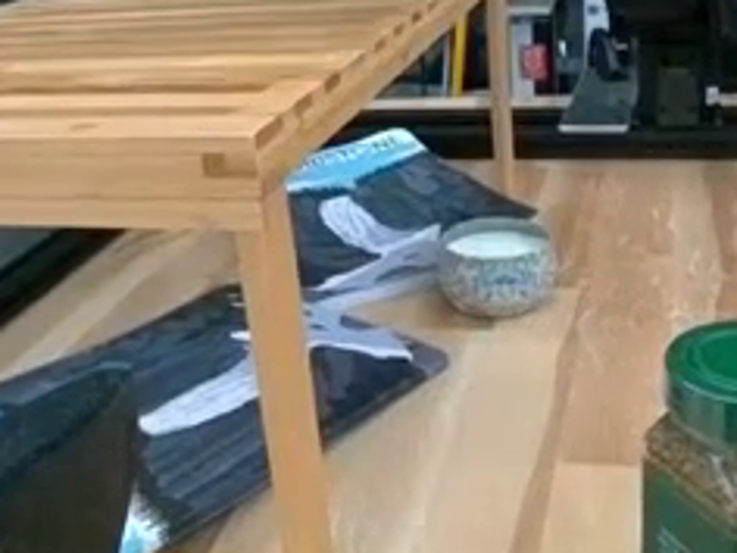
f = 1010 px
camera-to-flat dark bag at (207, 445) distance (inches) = 16.3
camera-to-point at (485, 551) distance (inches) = 14.3
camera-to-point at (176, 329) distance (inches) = 19.9
